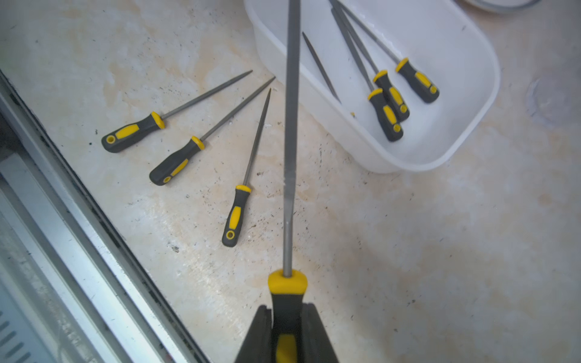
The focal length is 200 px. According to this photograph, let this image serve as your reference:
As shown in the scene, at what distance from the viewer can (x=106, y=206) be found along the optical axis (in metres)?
0.21

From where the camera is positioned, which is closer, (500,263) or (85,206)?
(85,206)

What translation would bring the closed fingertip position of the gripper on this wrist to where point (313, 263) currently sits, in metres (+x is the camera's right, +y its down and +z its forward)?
(0.028, 0.026, 0.129)

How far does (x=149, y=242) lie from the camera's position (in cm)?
21.2

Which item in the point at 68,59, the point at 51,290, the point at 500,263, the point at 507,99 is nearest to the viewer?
the point at 51,290

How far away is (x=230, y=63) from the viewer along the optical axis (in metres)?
0.24

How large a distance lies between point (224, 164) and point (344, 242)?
15.8cm

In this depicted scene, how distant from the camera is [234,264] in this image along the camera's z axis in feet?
0.71

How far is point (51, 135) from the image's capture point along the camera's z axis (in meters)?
0.21

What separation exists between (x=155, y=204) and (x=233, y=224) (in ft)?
0.29

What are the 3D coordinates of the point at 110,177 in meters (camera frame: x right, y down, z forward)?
(-0.187, -0.012, 0.215)

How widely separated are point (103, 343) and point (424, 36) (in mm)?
454

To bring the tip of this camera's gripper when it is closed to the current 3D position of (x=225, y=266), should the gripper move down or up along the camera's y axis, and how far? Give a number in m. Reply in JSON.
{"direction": "down", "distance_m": 0.025}

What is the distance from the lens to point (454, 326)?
23.1 cm

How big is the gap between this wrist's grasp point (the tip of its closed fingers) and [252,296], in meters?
0.14

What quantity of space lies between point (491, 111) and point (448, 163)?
93mm

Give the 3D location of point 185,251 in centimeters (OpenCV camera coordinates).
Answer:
(-10.7, 6.1, 21.4)

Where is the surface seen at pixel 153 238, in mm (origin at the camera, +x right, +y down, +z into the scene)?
(-140, 48, 213)

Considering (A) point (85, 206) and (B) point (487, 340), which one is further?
(B) point (487, 340)

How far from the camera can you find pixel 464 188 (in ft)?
0.82

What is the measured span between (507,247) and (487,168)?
9.4 centimetres

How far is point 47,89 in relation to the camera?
21.8cm

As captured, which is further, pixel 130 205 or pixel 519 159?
pixel 519 159

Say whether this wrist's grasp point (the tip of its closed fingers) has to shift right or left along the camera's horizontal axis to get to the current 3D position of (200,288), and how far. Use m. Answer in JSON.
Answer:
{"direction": "left", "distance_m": 0.091}

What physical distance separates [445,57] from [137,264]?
395mm

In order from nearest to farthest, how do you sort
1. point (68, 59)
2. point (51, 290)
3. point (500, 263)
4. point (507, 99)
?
1. point (51, 290)
2. point (68, 59)
3. point (500, 263)
4. point (507, 99)

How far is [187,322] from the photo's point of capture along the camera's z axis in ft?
0.68
